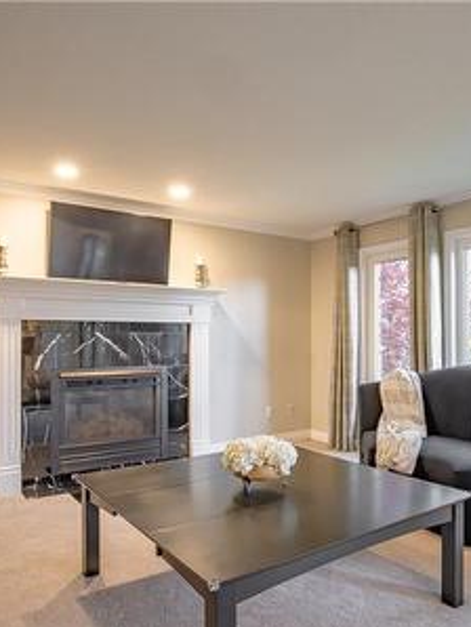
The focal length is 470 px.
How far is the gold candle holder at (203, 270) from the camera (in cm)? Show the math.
Edge pixels: (200, 256), (200, 288)
Physical size: about 31.1 cm
Size in the image = 288 - 256 = 32 px
Distance = focal length * physical size / size in the image = 470 * 31.1 / 32 = 456.8 cm
